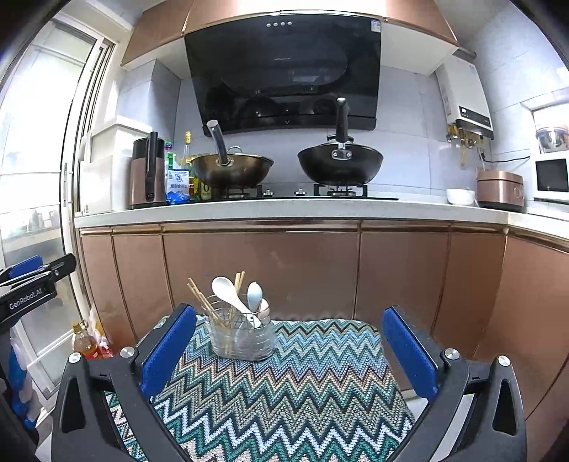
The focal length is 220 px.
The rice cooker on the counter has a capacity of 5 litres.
the depth at the chopsticks @ (200,299)? Use meters. Answer: 0.423 m.
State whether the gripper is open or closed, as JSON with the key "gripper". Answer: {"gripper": "open"}
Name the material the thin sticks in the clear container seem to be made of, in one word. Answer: Wood
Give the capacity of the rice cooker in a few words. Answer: 5 litres
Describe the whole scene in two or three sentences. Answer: A kitchen with glossy brown cabinets and a pale countertop is seen past two black gripper fingers with blue pads. Two dark pans sit on a gas stove beneath a black range hood. In front, a clear container of spoons and sticks stands on a zigzag-patterned cloth.
